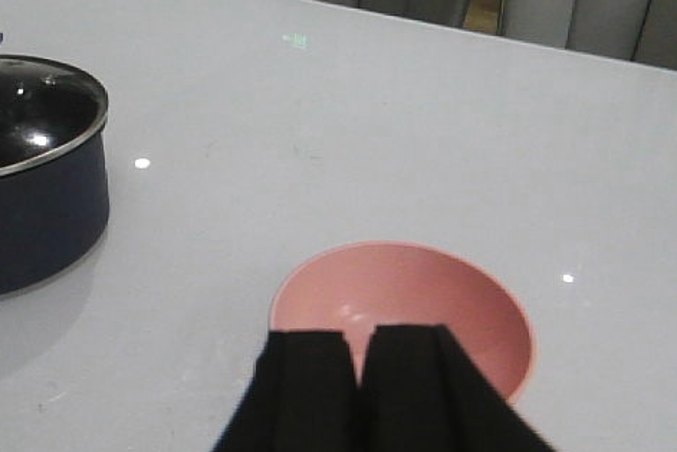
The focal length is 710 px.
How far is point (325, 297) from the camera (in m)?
0.400
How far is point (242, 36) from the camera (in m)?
0.827
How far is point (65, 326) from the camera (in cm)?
41.5
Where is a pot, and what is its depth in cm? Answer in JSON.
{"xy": [2, 228], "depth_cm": 40.2}
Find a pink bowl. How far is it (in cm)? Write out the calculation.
Position in the image: (462, 300)
Edges: (274, 297), (532, 331)
Size in pixels = √((532 − 274)² + (331 − 297)²) = 260 px
Physical size ≈ 13.3 cm
Distance = focal length × physical size ÷ size in pixels = 710 × 13.3 ÷ 260 = 36.3 cm
